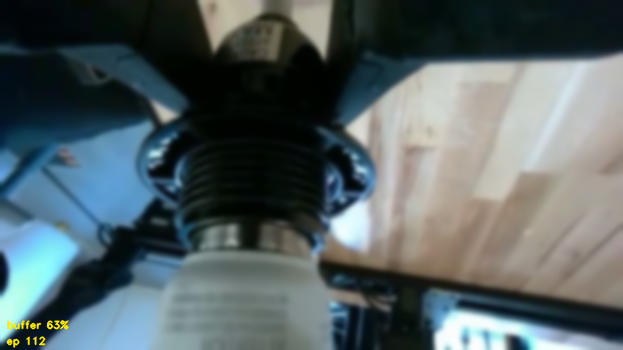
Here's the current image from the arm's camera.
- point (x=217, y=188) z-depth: 2.9 inches.
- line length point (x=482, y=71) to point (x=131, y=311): 121.9 inches.
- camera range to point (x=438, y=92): 12.3 inches.
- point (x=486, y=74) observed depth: 11.4 inches.
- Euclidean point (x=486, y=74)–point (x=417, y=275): 16.3 inches.
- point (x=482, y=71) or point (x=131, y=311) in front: Point (x=482, y=71).
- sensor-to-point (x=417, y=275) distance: 23.1 inches.
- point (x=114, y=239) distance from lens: 25.8 inches.
